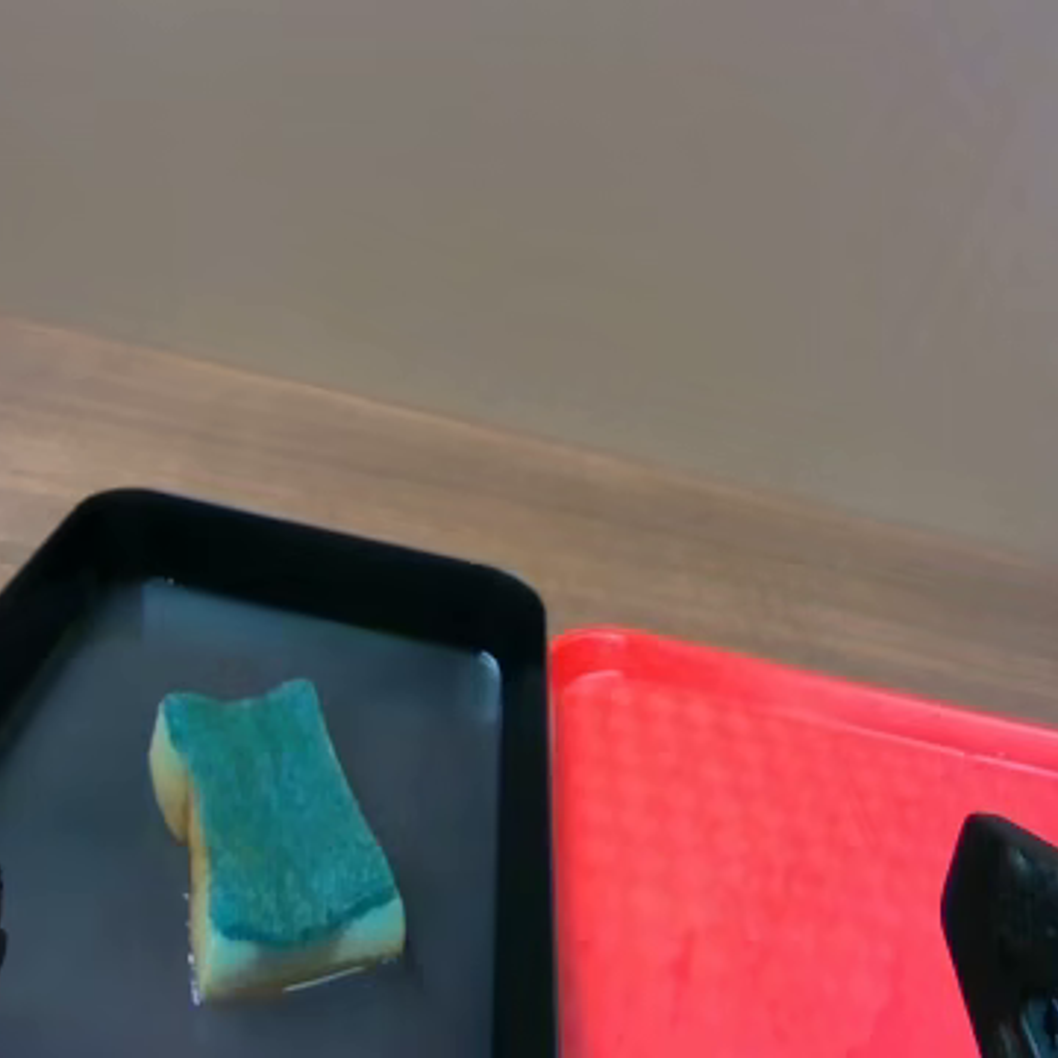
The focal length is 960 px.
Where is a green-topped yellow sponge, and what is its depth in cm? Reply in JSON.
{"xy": [277, 841], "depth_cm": 26.6}
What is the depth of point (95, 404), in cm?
52.5
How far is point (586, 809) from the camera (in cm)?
34.4
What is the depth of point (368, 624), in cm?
40.0
